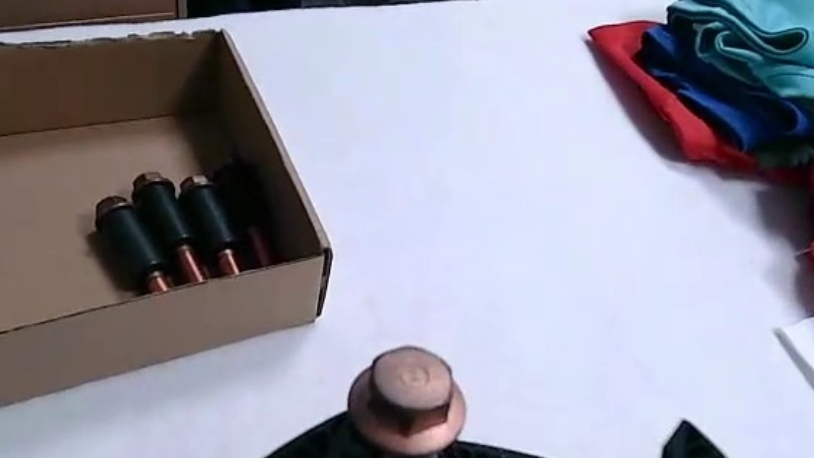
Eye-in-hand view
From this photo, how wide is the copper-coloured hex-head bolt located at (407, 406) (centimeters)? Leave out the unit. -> 1.8
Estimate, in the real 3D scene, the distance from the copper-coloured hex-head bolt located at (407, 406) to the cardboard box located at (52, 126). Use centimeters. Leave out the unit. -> 33.0
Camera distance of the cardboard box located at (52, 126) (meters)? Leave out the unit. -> 0.349
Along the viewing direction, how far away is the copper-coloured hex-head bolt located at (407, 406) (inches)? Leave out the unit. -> 4.0
